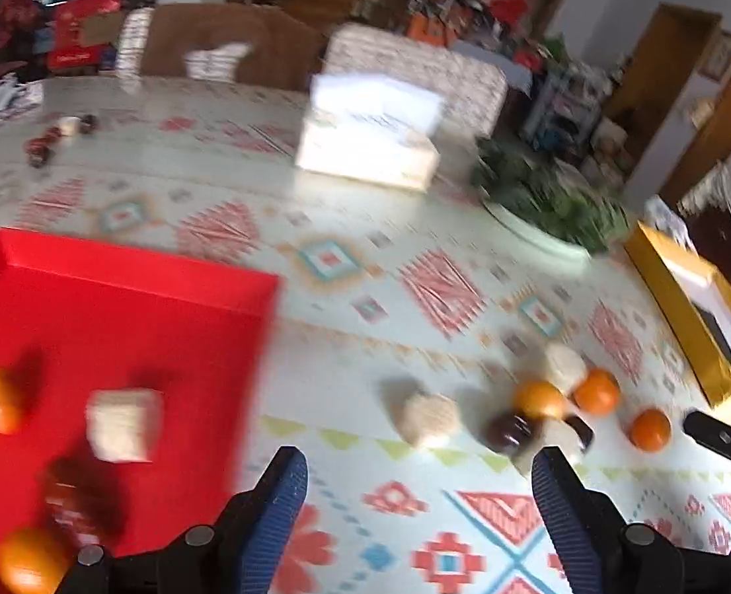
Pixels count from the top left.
* **camera-to-pixel (445, 359) distance:** 268 millimetres.
* **camera-to-pixel (99, 329) distance:** 214 millimetres.
* **camera-to-pixel (101, 379) distance:** 191 millimetres.
